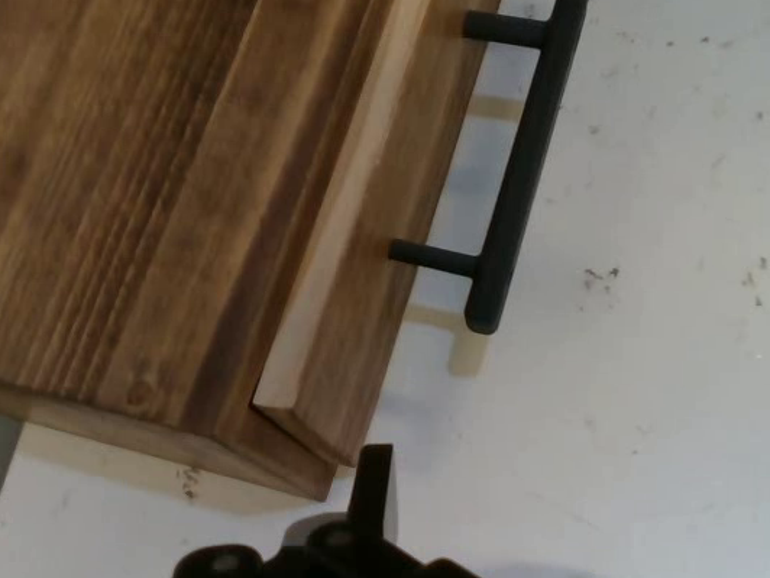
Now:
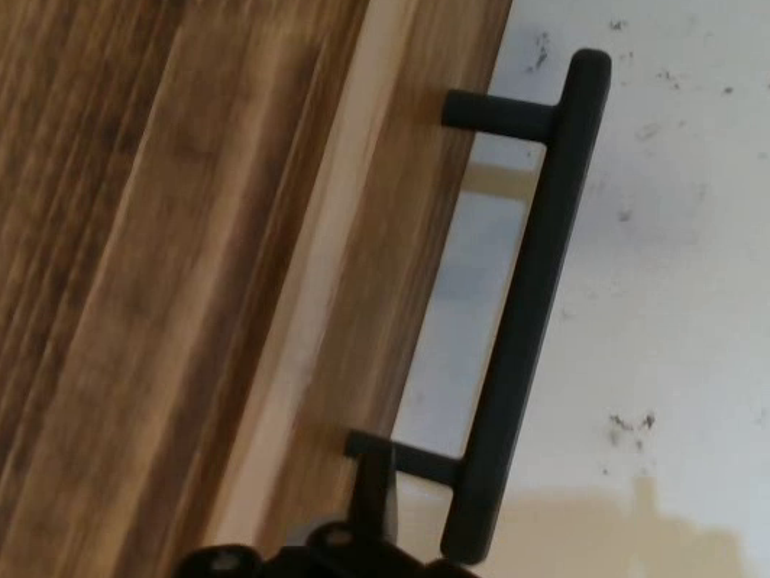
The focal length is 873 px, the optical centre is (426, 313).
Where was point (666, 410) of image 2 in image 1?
[628, 260]
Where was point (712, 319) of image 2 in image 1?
[661, 199]
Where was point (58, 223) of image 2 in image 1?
[195, 52]
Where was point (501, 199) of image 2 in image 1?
[497, 120]
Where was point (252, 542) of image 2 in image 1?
[338, 262]
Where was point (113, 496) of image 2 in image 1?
[240, 220]
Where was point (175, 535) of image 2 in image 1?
[286, 246]
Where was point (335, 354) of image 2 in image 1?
[391, 160]
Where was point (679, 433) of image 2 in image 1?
[638, 279]
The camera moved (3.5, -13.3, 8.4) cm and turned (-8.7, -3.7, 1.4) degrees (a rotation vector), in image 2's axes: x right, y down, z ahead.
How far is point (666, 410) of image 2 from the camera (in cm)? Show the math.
Same point in image 1: (628, 260)
Lens distortion: small
Without the rotation = (628, 260) rotated by (8.7, 3.7, -1.4) degrees = (691, 117)
Parallax in y = 117 - 410 = -293 px
Pixels from centre = 117 - 313 = -196 px
Depth = (focal length * move down - pixels from centre * move ahead) / parallax = (873 * (-13.3) - (-196) * 8.4) / (-293) = (-11610.9 - (-1646.4)) / (-293) = -9964.5 / (-293) = 34.0 cm
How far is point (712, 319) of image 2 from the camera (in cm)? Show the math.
Same point in image 1: (661, 199)
Lens distortion: small
Without the rotation = (661, 199) rotated by (8.7, 3.7, -1.4) degrees = (727, 50)
Parallax in y = 50 - 319 = -269 px
Pixels from centre = 50 - 313 = -263 px
Depth = (focal length * move down - pixels from centre * move ahead) / parallax = (873 * (-13.3) - (-263) * 8.4) / (-269) = (-11610.9 - (-2209.2)) / (-269) = -9401.7 / (-269) = 35.0 cm
